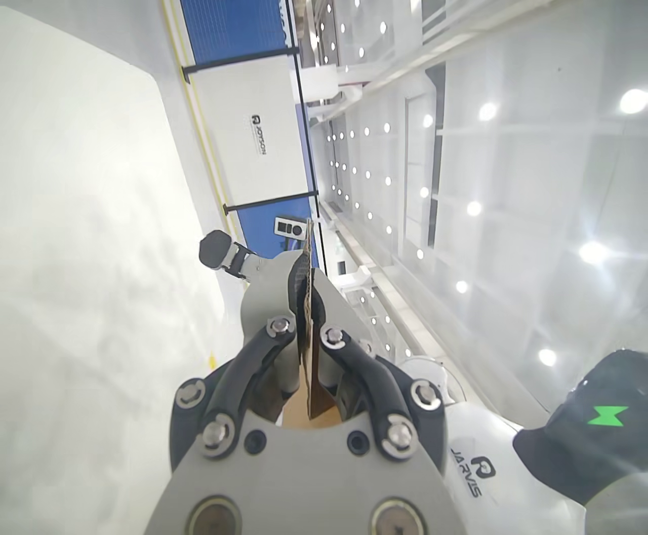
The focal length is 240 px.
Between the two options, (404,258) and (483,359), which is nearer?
(483,359)

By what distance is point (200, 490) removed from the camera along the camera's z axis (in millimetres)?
48

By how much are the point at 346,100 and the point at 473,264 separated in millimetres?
4807

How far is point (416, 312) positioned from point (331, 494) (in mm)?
6599

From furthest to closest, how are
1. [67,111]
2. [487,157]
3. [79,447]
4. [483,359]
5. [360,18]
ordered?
[360,18], [483,359], [487,157], [67,111], [79,447]

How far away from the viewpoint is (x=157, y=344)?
38.0 centimetres

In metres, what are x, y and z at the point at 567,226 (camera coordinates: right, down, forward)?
(3.510, -0.615, 3.051)

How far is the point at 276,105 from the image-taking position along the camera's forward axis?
2.510 meters

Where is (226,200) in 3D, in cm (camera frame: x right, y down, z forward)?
(-100.3, -86.4, 291.1)

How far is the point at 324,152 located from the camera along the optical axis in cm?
781.0

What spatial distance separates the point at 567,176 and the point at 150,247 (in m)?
4.599

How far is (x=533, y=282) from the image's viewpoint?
11.771ft

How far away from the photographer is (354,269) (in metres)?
7.479

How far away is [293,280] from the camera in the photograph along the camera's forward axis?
0.116 meters

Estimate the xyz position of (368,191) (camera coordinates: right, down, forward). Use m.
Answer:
(1.817, -2.454, 7.388)

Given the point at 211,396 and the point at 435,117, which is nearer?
the point at 211,396

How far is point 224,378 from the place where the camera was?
2.86 inches

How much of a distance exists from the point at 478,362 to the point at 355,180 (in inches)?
237.86

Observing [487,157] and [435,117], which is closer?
[487,157]

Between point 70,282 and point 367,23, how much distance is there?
7.421 metres

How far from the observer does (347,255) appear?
7541 millimetres

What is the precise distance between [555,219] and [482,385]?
129.58 inches

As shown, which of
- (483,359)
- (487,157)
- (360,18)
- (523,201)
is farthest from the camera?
(360,18)
